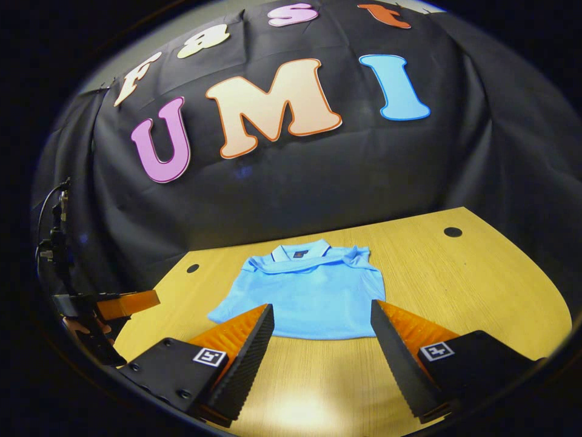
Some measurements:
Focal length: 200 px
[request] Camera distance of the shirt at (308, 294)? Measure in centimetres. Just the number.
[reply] 36.5
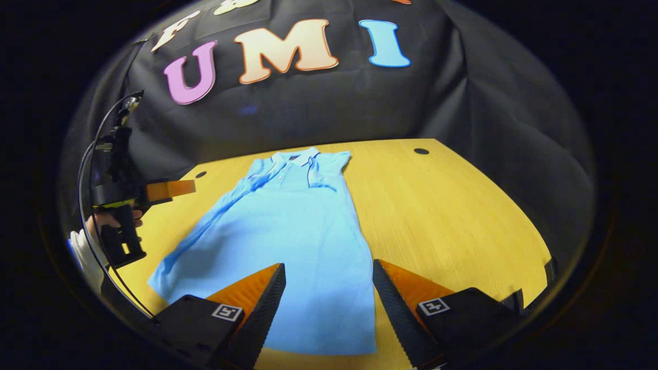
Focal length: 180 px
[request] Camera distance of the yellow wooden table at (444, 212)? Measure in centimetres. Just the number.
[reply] 30.0
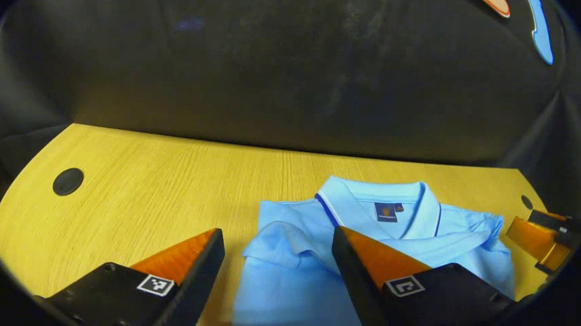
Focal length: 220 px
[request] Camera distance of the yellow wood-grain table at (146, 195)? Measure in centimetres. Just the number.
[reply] 19.2
